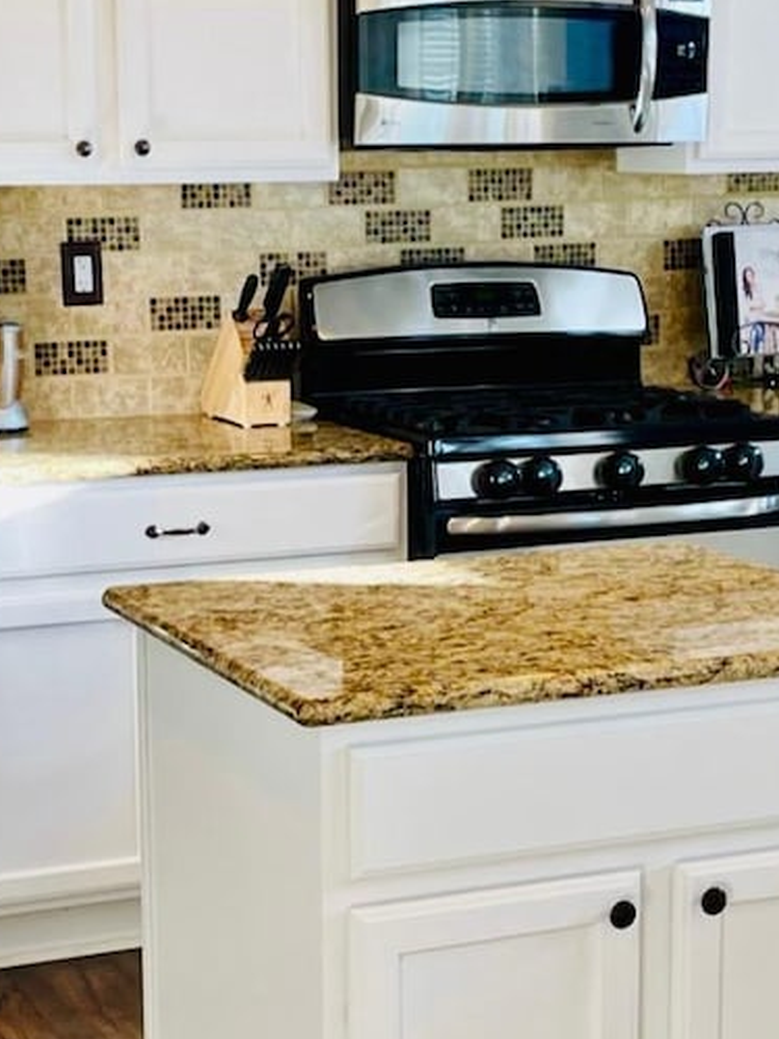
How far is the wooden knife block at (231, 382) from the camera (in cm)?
403.1
